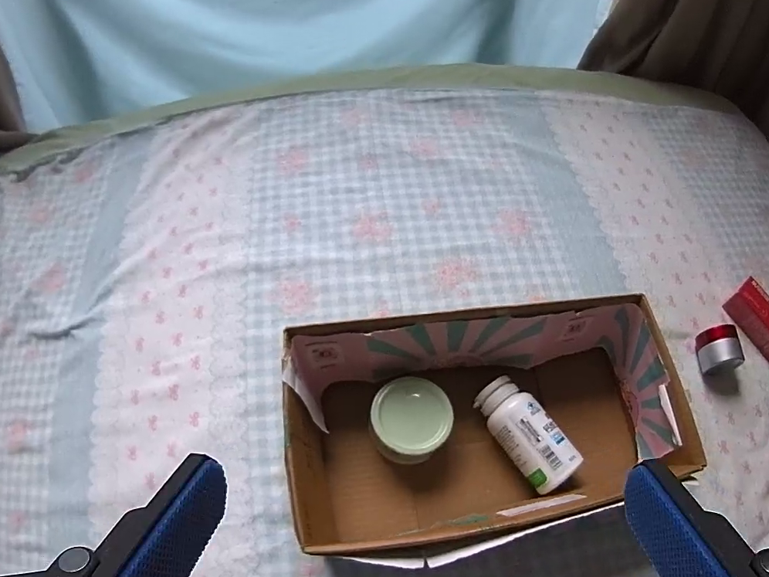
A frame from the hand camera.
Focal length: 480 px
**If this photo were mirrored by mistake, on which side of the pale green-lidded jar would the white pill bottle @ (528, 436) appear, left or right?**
left

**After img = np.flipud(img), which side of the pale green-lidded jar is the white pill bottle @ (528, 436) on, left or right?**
right

